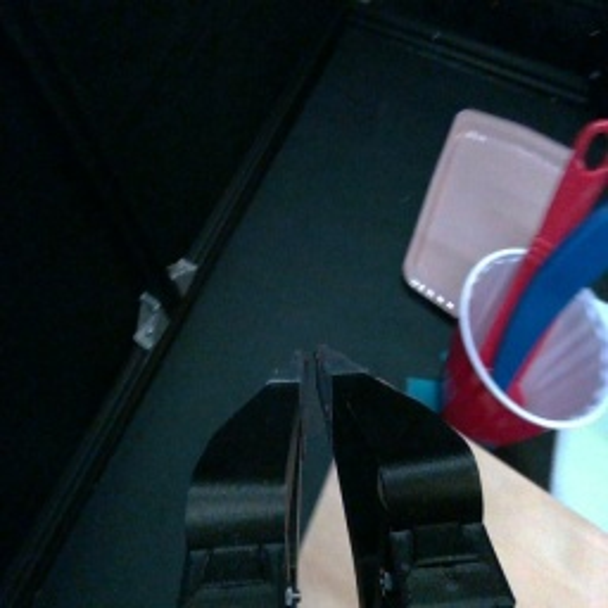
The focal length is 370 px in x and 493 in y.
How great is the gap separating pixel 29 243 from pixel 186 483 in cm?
17.6

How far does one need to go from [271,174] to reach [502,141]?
0.890 ft

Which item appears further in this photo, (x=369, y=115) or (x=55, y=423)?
(x=369, y=115)

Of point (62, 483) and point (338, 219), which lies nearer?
point (62, 483)

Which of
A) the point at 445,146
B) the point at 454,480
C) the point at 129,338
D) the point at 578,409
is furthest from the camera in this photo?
the point at 445,146

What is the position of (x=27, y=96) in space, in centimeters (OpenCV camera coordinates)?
(-14.6, -8.3, 19.4)

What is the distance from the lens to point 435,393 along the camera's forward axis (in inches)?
12.86

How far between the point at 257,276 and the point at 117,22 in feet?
0.646

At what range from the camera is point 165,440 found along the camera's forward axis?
1.045 feet

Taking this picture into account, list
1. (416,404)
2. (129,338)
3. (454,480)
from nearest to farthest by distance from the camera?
(454,480) → (416,404) → (129,338)

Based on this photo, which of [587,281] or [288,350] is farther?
[288,350]

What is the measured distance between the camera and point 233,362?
34.4 cm

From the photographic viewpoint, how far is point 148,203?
295 millimetres

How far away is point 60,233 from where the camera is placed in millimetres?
232

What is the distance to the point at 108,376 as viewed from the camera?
30.6cm

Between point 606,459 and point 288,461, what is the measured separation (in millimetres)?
347

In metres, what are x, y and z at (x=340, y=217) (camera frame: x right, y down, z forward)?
(0.040, -0.071, 0.401)

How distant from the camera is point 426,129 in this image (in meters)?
0.443

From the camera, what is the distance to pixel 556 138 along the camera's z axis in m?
0.435

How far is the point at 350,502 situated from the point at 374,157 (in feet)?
1.210

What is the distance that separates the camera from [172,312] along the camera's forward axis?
0.337 meters

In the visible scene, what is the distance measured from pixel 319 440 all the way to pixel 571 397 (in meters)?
0.183

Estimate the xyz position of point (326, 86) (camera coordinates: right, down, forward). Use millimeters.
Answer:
(29, -211, 476)
